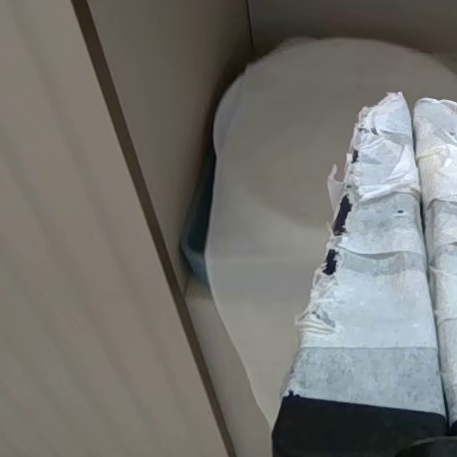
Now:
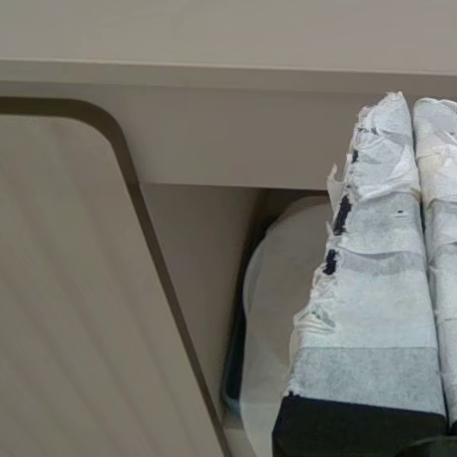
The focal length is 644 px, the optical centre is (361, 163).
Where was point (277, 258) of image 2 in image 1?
[260, 94]
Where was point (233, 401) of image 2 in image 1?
[196, 257]
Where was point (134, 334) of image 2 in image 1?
[42, 95]
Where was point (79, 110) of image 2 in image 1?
out of view
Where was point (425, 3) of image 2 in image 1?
out of view
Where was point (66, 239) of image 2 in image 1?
out of view
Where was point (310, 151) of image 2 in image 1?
out of view
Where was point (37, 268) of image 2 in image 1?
out of view
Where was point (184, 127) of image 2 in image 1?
out of view
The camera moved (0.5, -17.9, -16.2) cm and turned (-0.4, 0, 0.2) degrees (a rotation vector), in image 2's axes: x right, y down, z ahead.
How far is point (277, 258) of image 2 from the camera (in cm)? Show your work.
Match in image 1: (260, 94)
Lens distortion: small
Without the rotation = (260, 94) rotated by (0.4, 0, -0.2) degrees = (260, 90)
Disparity in y = 90 - 258 = -168 px
Pixels from centre = 90 - 163 = -73 px
Depth = (focal length * move down - pixels from centre * move ahead) / disparity = (644 * (-17.9) - (-73) * (-16.2)) / (-168) = (-11527.6 - 1182.6) / (-168) = -12710.2 / (-168) = 75.7 cm
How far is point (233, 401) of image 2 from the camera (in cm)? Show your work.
Match in image 1: (196, 257)
Lens distortion: small
Without the rotation = (196, 257) rotated by (0.4, 0, -0.2) degrees = (196, 253)
Disparity in y = 253 - 401 = -148 px
Pixels from centre = 253 - 163 = 90 px
Depth = (focal length * move down - pixels from centre * move ahead) / disparity = (644 * (-17.9) - 90 * (-16.2)) / (-148) = (-11527.6 - (-1458)) / (-148) = -10069.6 / (-148) = 68.0 cm
